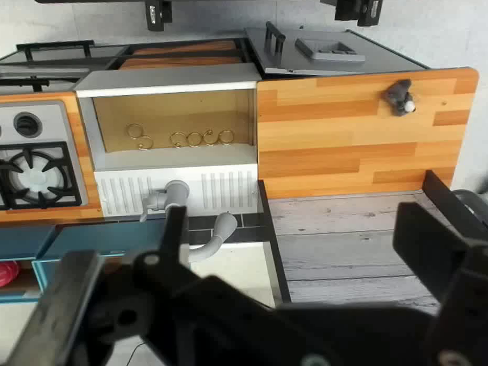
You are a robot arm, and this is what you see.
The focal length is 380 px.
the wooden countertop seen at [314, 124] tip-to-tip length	42.6 cm.
